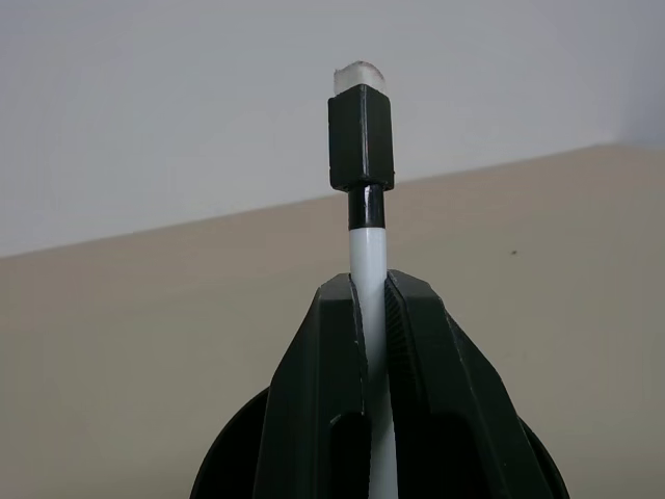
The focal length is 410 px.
Input: Quick check: how far is point 389,291 from the black cap near 362,134? Measure in metres. Return JSON.
Output: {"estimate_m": 0.037}
Input: Say the depth of the black cap near 362,134. Measure in metres. Return JSON.
Output: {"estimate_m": 0.095}
Input: Range to point 404,331? Measure in metres. Return JSON.
Output: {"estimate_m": 0.070}
Input: Compute the depth of point 338,370 in camera coordinates. Measure in metres. Return JSON.
Output: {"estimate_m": 0.062}
Input: Distance of point 399,320 relative to point 361,279? Measure in metres. Return JSON.
Output: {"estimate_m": 0.020}
Input: Let me know whether point 371,115 is farther from the camera than 0.2 m. Return JSON.
Output: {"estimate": false}
